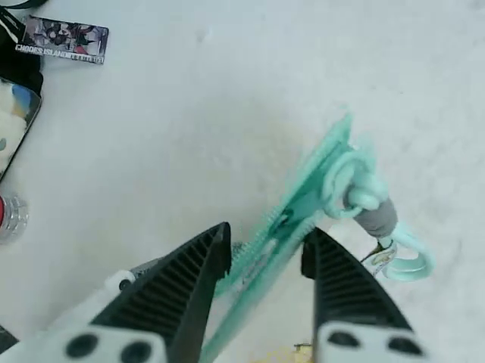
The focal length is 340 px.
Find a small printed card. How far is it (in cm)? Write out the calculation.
Pixel: (48, 37)
Edge pixels: (24, 33), (105, 46)
Apparent span = √((105 - 24)² + (46 - 33)²) = 82 px
Physical span ≈ 9.9 cm
Depth = focal length × physical span / apparent span = 340 × 9.9 / 82 = 41.0 cm
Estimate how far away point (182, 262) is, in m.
0.112
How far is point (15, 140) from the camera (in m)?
0.414
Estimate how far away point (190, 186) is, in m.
0.371
